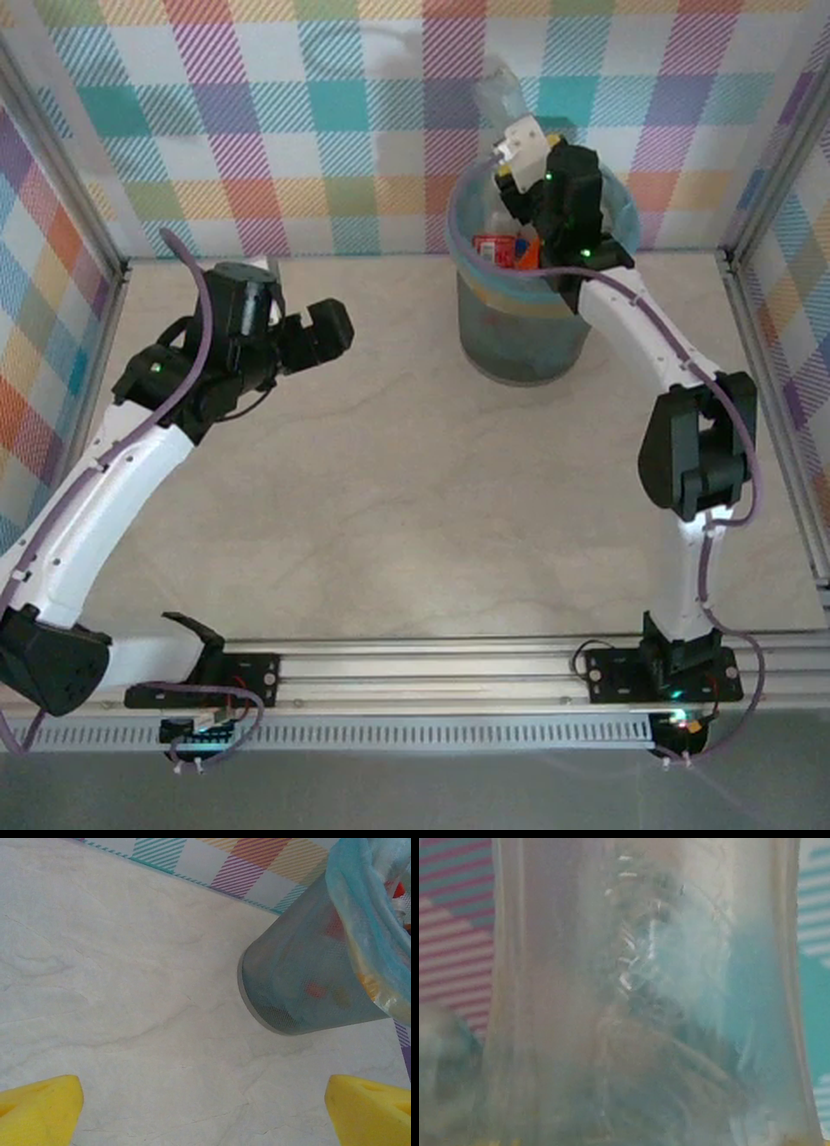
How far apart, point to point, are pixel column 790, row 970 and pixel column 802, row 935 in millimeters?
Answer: 21 millimetres
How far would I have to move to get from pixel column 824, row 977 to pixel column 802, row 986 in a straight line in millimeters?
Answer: 12 millimetres
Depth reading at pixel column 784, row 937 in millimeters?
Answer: 242 millimetres
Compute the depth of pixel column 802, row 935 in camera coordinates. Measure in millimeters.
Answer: 239 millimetres
